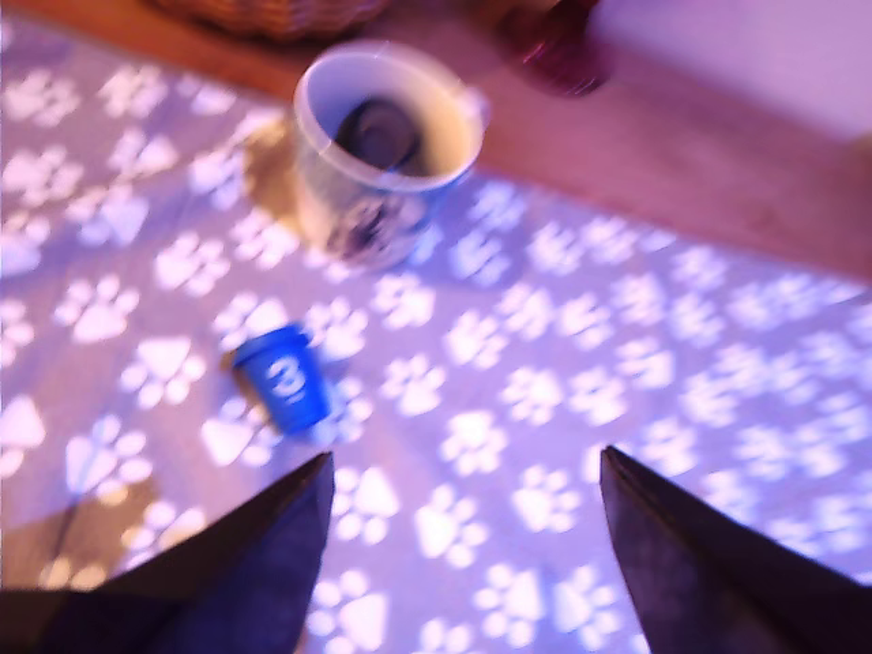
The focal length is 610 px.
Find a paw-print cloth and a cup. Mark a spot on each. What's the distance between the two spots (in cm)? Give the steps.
Paw-print cloth: pixel (549, 327), depth ≈ 34.8 cm
Cup: pixel (364, 214), depth ≈ 27.9 cm
Gap across the image ≈ 10.9 cm
Depth gap = 34.8 - 27.9 = 6.9 cm
Distance = sqrt(gap across the image^2 + depth gap^2) = sqrt(10.9^2 + 6.9^2) = 12.9 cm
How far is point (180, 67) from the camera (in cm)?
35.2
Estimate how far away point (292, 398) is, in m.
0.26
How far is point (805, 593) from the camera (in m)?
0.06
